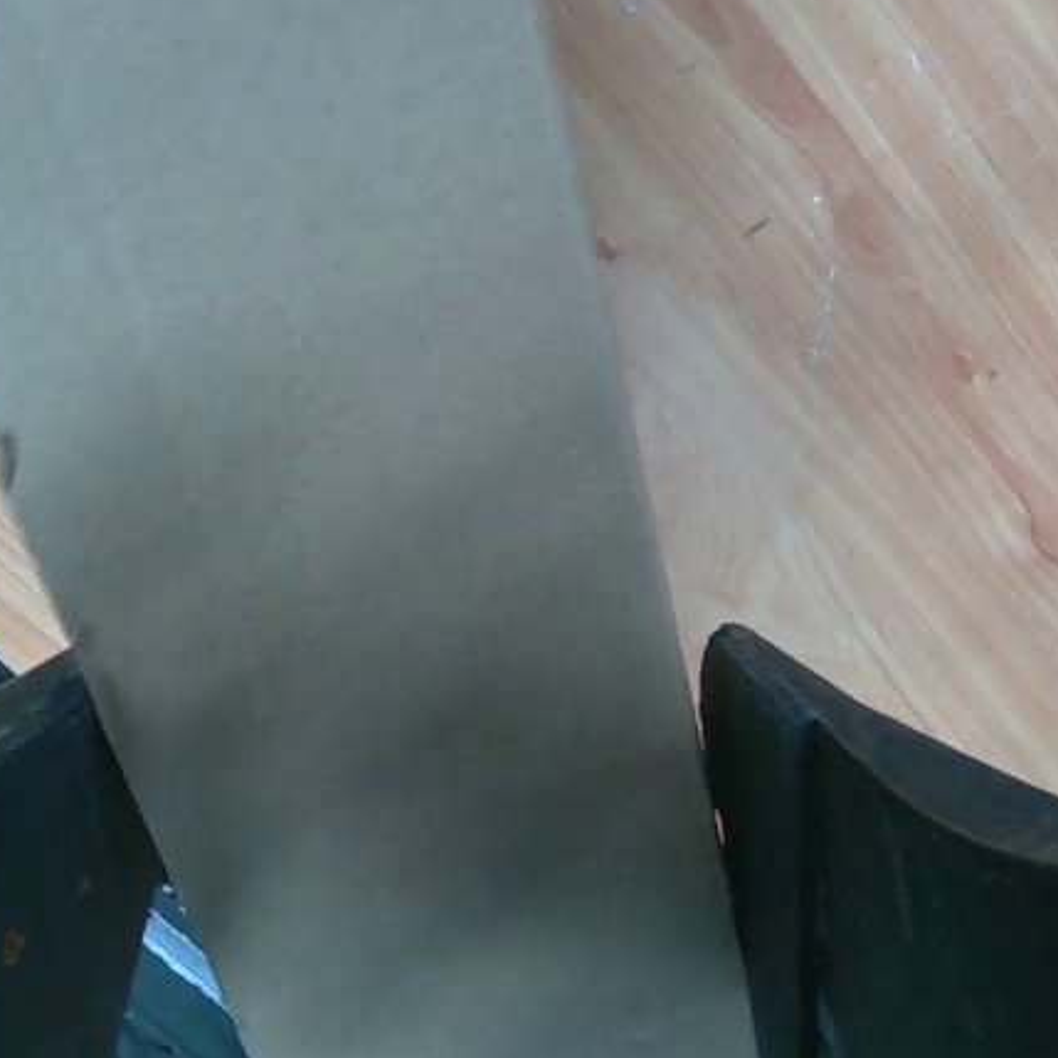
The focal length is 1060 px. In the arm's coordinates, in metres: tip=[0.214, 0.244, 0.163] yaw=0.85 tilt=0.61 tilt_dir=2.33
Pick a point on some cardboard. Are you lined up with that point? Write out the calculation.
Cardboard: at (210, 124)
Where the gripper would land, going straight down: (445, 634)
Error right in the image ≈ -0.019 m
Error up in the image ≈ 0.064 m
Image right, in the arm's axes = (cos(yaw), sin(yaw)) = (cos(0.85), sin(0.85)) = (0.660, 0.751)
Image up, in the arm's axes = (-sin(yaw), cos(yaw)) = (-0.751, 0.660)
Move = error right × image right + error up × image up = -0.019 × (0.660, 0.751) + 0.064 × (-0.751, 0.660) = (-0.061, 0.028) m
Target = tip + move = (0.214, 0.244) + (-0.061, 0.028) = (0.153, 0.272) m
Distance to move = √((-0.061)² + 0.028²) = 0.067 m
Lined up (within 0.02 m)? 0.067 ≥ 0.02, so no
